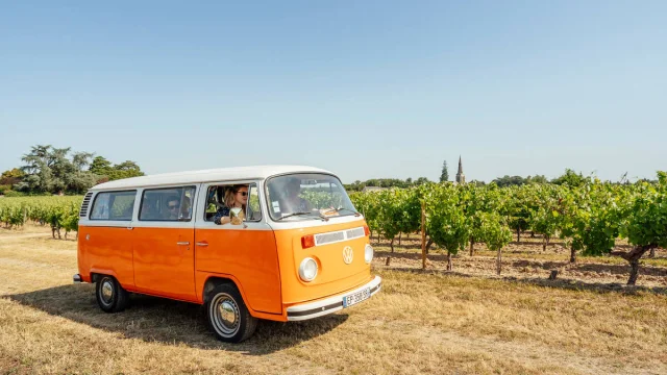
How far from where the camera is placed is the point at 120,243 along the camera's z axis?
23.9ft

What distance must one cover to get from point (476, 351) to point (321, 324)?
2.44 m

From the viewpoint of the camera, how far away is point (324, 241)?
5.53 meters

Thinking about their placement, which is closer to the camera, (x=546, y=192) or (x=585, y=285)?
(x=585, y=285)

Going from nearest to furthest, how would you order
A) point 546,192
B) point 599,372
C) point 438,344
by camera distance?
point 599,372 < point 438,344 < point 546,192

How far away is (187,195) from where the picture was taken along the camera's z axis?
6336 millimetres

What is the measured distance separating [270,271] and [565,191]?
20.7 meters

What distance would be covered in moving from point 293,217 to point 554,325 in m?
4.44

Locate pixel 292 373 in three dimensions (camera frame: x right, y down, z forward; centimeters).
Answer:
(-49, 223, 485)

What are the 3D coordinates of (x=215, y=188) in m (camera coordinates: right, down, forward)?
(-1.78, 0.01, 6.09)

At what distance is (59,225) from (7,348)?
23.5 meters

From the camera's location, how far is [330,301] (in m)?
5.36

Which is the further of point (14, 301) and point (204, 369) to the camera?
point (14, 301)

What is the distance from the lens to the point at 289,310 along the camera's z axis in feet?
16.6

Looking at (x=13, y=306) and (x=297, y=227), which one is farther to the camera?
(x=13, y=306)

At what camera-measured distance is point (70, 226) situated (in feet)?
78.8

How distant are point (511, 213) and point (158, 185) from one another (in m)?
20.6

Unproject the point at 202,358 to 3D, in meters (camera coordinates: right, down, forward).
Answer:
(-1.70, 2.23, 5.25)

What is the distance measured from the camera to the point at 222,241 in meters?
5.69

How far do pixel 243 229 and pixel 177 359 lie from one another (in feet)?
6.08

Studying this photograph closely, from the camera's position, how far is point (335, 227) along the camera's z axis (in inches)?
227

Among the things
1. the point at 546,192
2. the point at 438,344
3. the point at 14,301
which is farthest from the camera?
the point at 546,192

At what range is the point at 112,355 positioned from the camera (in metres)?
5.43
